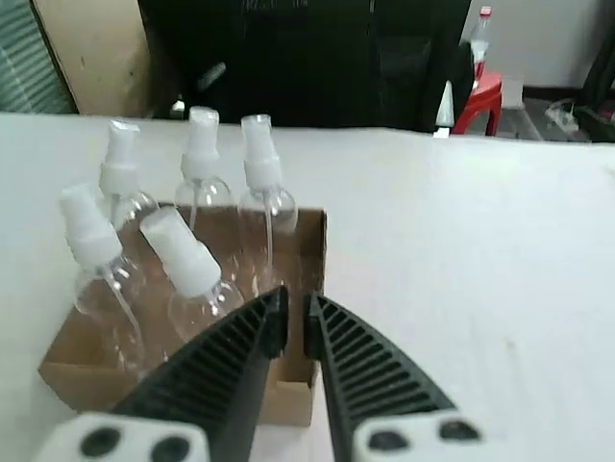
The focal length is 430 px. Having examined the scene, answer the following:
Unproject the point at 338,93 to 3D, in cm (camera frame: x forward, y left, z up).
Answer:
(67.6, -3.5, 21.4)

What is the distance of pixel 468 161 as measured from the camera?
508mm

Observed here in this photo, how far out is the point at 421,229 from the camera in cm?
42.0

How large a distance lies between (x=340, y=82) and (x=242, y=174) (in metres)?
0.279

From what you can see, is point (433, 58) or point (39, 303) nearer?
point (39, 303)

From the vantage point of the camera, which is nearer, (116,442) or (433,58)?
(116,442)

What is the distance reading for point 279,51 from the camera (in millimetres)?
623

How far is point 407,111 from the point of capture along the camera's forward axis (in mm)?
713

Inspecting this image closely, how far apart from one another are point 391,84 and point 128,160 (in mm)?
504

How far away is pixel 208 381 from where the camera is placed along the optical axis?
9.2cm

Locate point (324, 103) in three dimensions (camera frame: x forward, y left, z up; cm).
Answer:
(68.9, -1.3, 20.3)

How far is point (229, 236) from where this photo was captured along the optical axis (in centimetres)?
32.5

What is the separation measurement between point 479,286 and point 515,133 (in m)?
1.950

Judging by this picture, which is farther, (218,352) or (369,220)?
(369,220)

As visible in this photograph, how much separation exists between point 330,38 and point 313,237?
14.25 inches

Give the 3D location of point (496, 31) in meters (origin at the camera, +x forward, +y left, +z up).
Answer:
(2.179, -0.904, 1.002)

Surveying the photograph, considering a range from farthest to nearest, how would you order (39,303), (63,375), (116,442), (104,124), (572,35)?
(572,35) > (104,124) > (39,303) > (63,375) > (116,442)

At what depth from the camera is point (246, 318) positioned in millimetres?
119

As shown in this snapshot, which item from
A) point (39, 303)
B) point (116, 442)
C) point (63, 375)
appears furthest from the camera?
point (39, 303)

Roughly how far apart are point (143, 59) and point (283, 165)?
4.018 feet

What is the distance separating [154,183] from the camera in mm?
455

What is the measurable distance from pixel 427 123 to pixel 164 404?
716 millimetres

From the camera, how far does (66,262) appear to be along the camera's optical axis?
373 mm
